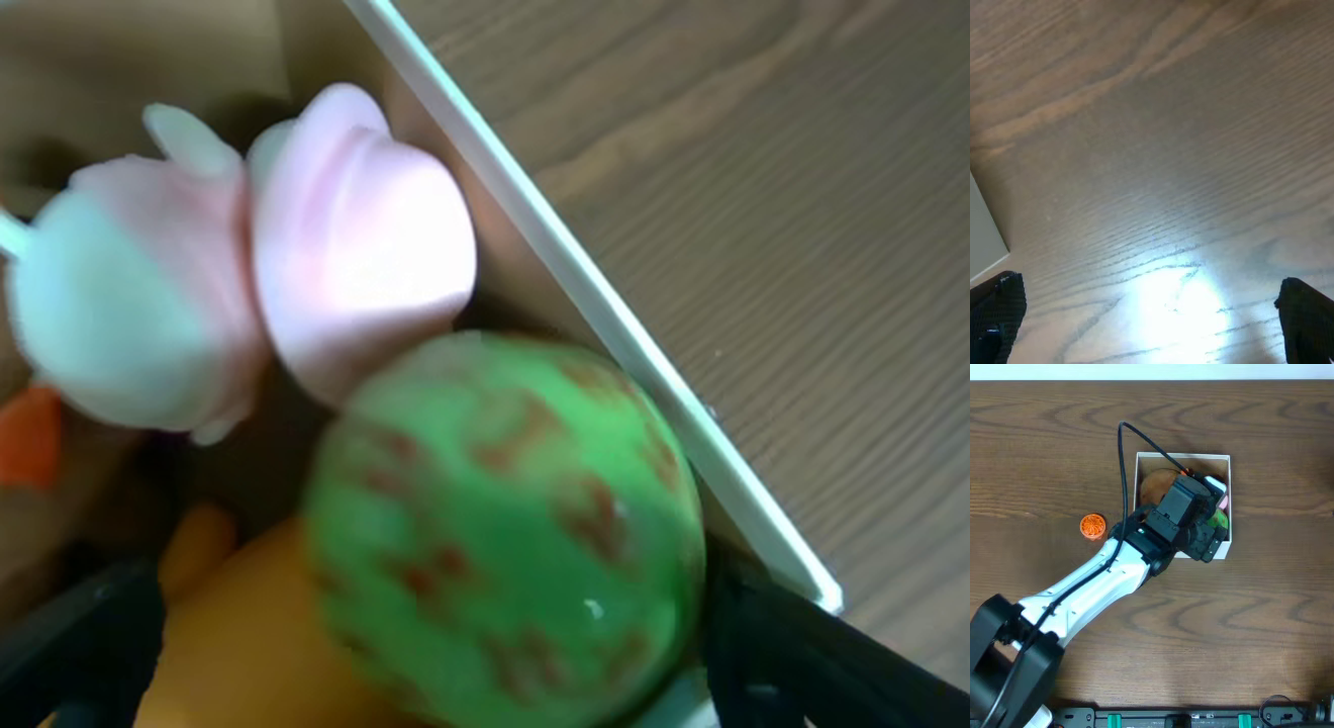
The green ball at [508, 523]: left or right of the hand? right
